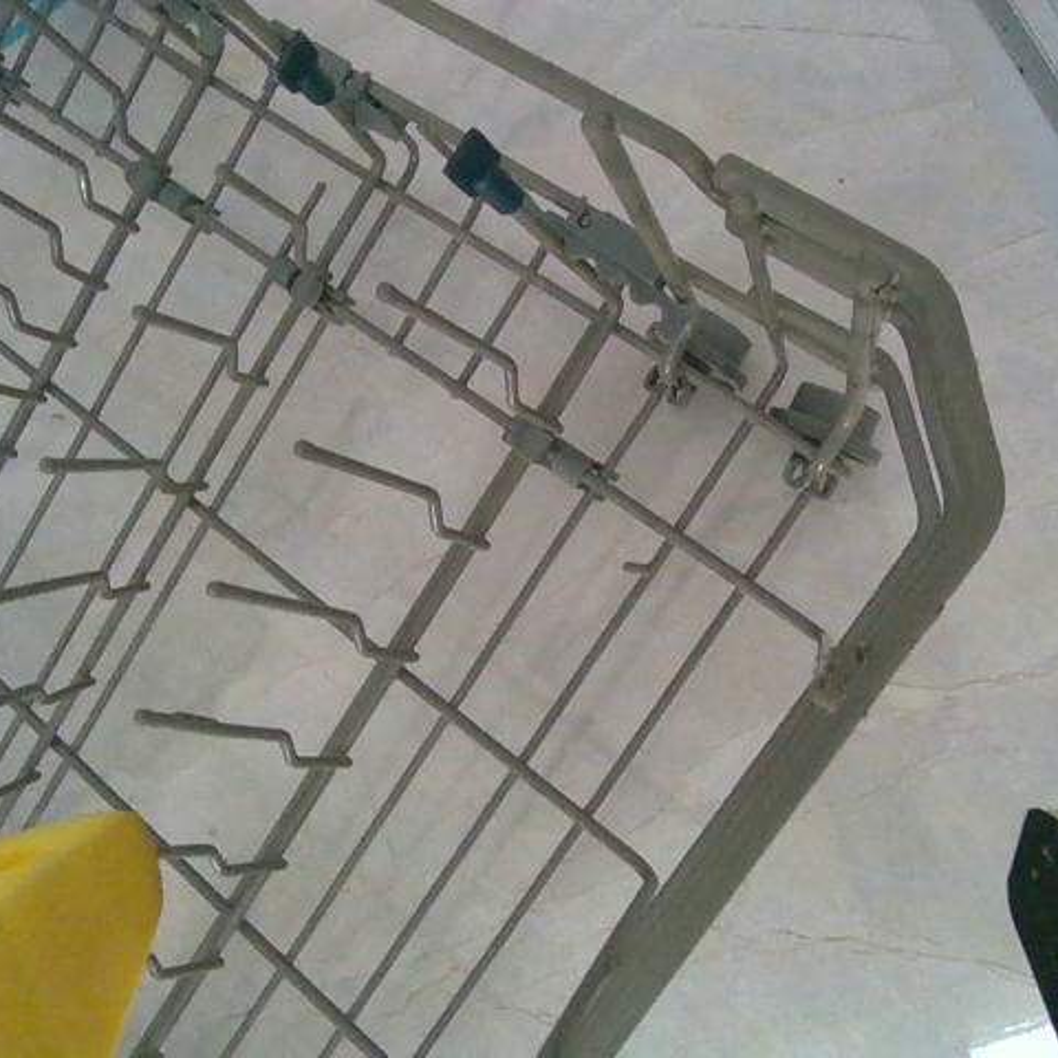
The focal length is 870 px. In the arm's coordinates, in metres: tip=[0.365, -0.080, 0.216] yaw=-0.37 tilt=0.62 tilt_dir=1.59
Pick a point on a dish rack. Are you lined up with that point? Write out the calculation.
Dish rack: at (173, 236)
Where the gripper would land if it went straight down: (744, 700)
Error right in the picture ~ -0.232 m
Error up in the picture ~ 0.192 m
Picture right, in the arm's axes = (cos(yaw), sin(yaw)) = (cos(-0.37), sin(-0.37)) = (0.932, -0.362)
Picture up, in the arm's axes = (-sin(yaw), cos(yaw)) = (0.362, 0.932)
Move = error right * picture right + error up * picture up = -0.232 * (0.932, -0.362) + 0.192 * (0.362, 0.932) = (-0.147, 0.263) m
Target = tip + move = (0.365, -0.080) + (-0.147, 0.263) = (0.218, 0.183) m
Length of the move = sqrt((-0.147)**2 + 0.263**2) = 0.301 m
Lined up (within 0.02 m)? 0.301 >= 0.02, so no
